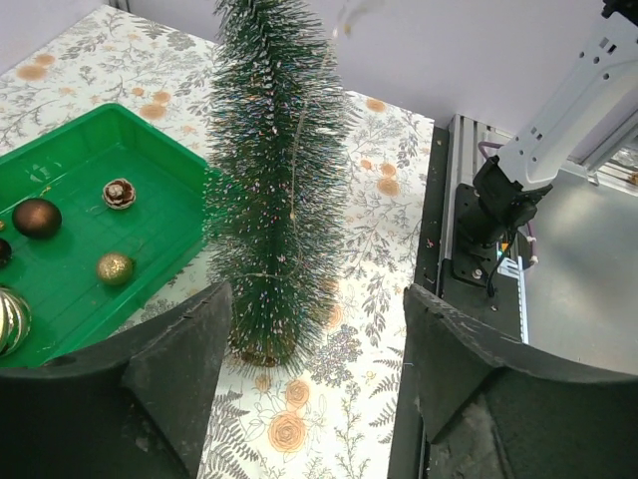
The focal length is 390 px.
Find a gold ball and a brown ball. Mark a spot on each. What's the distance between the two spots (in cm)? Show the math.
Gold ball: pixel (116, 266), depth ~ 43.0 cm
Brown ball: pixel (36, 217), depth ~ 43.7 cm
Difference in the image plane ~ 11.1 cm
Depth difference = 43.7 - 43.0 = 0.7 cm
Straight-line distance = sqrt(difference in the image plane**2 + depth difference**2) = sqrt(11.1**2 + 0.7**2) = 11.1 cm
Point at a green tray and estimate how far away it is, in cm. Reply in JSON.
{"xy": [107, 145], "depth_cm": 55.6}
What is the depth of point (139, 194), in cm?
53.0
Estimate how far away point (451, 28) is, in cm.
68.5
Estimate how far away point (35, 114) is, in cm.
57.5
